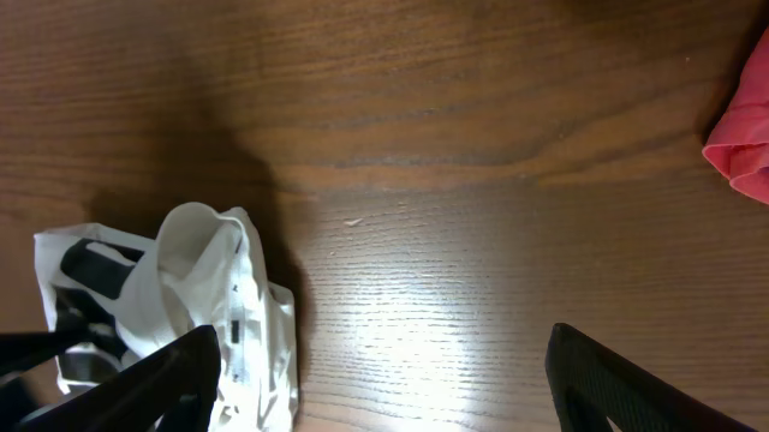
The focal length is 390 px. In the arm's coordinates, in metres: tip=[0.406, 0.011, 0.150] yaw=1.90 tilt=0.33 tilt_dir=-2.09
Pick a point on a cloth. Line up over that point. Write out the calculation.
Cloth: at (148, 288)
Going straight down, the gripper lands at: (438, 225)
Offset right in the picture ≈ -0.155 m
Offset up in the picture ≈ -0.030 m
Picture right, in the arm's axes = (cos(yaw), sin(yaw)) = (cos(1.90), sin(1.90)) = (-0.323, 0.946)
Picture up, in the arm's axes = (-sin(yaw), cos(yaw)) = (-0.946, -0.323)
Move = offset right · picture right + offset up · picture up = -0.155 · (-0.323, 0.946) + (-0.030) · (-0.946, -0.323) = (0.078, -0.137) m
New position = tip + move = (0.406, 0.011) + (0.078, -0.137) = (0.484, -0.126) m
Length of the move = √(0.078² + (-0.137)²) = 0.158 m
Lined up to begin with (within 0.02 m)? 0.158 ≥ 0.02, so no
